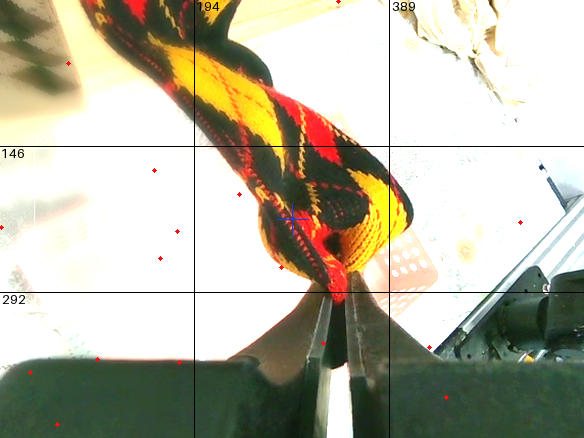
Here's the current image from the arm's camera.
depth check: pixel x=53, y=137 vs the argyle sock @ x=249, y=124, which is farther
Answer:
Pixel x=53, y=137
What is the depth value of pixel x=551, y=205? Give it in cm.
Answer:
64.5 cm
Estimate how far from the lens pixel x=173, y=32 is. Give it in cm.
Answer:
14.3 cm
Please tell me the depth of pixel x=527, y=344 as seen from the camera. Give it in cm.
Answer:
49.2 cm
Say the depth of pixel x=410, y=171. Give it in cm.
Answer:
55.2 cm
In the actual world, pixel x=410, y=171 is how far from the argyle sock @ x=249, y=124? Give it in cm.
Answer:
46.6 cm
